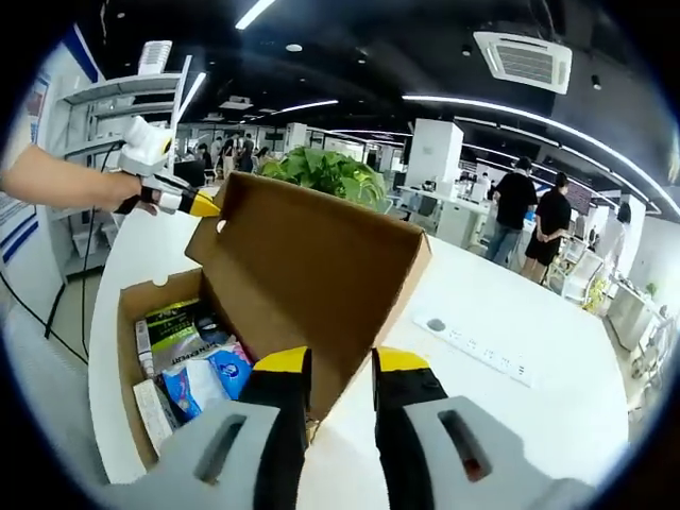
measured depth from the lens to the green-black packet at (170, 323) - 25 cm
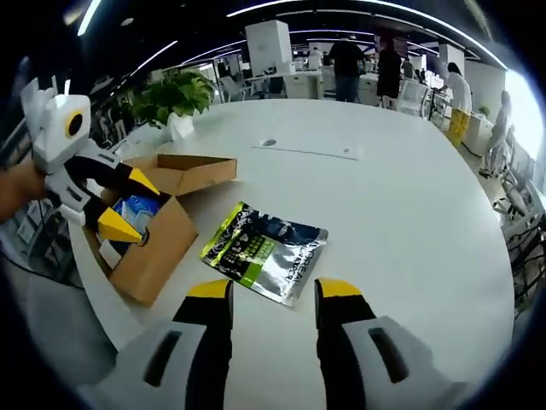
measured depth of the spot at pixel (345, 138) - 47 cm
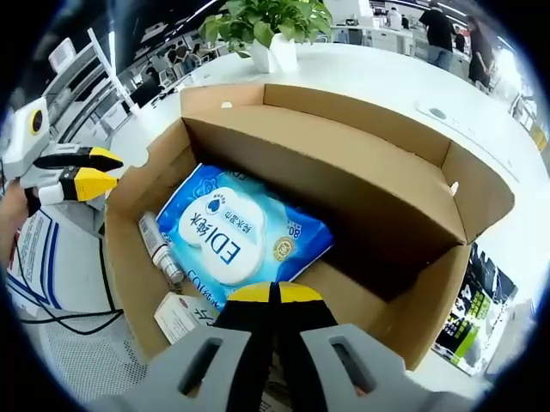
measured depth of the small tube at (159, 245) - 17 cm
